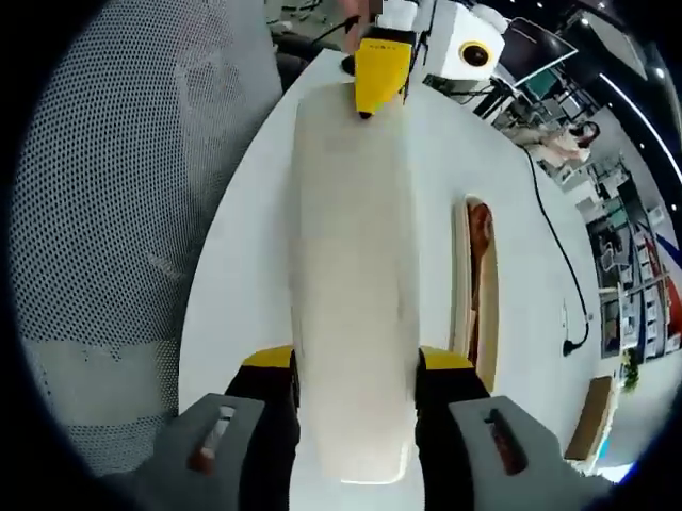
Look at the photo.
Compute the depth of the spoon at (x=480, y=229) in camera coordinates. Reply in plain English.
The estimated depth of the spoon at (x=480, y=229) from the camera is 23.4cm.
Compute the depth of the spot at pixel (x=286, y=108) in camera coordinates. Reply in plain English.
The estimated depth of the spot at pixel (x=286, y=108) from the camera is 24.0cm.
Compute the depth of the spot at pixel (x=402, y=60) in camera coordinates. Reply in plain English.
The estimated depth of the spot at pixel (x=402, y=60) from the camera is 8.1cm.
